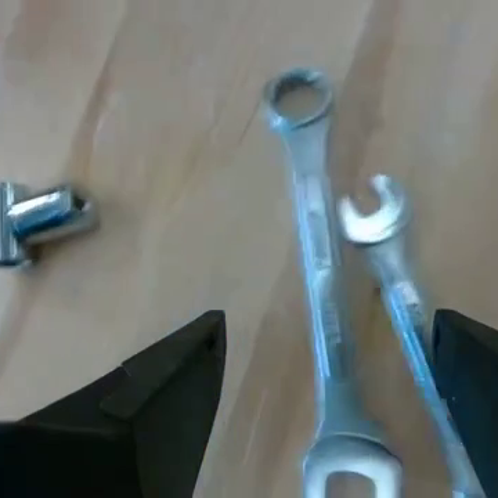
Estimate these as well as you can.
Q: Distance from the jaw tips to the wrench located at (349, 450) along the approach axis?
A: ~0.007 m
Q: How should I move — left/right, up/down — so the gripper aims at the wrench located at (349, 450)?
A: right by 0.006 m; down by 0.044 m
